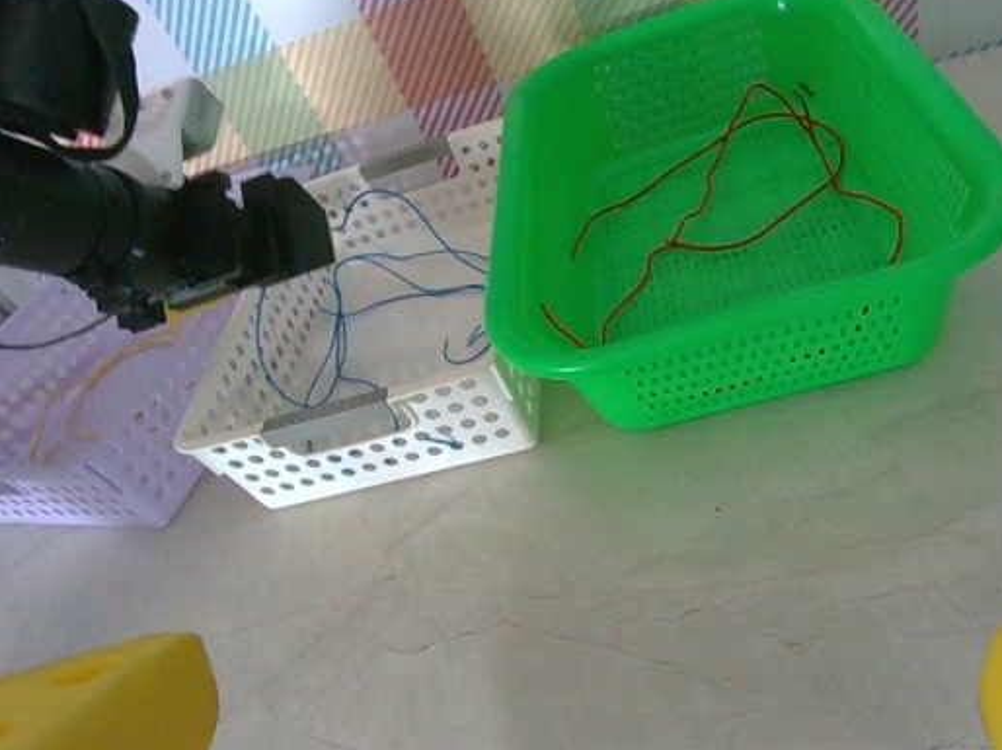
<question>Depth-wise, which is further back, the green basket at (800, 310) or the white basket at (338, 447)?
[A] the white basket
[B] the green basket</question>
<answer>[A]</answer>
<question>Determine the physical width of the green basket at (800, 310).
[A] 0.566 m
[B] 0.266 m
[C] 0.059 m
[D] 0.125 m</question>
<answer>[B]</answer>
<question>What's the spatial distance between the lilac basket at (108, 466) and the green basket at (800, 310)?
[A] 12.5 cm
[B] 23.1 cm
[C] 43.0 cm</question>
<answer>[C]</answer>
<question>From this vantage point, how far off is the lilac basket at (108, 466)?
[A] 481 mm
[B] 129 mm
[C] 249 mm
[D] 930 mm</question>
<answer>[A]</answer>
